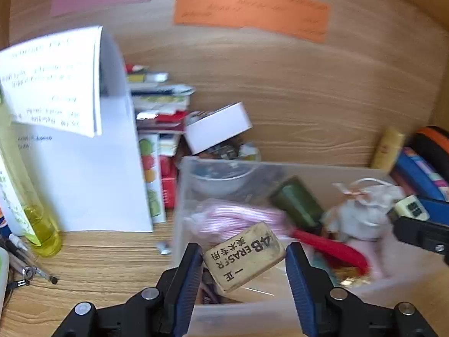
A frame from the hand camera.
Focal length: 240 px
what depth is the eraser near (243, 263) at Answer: Looking through the camera, the eraser near (243, 263) is about 11.6 cm away.
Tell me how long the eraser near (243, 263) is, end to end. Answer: Measured along its longest side, the eraser near (243, 263) is about 4.0 cm.
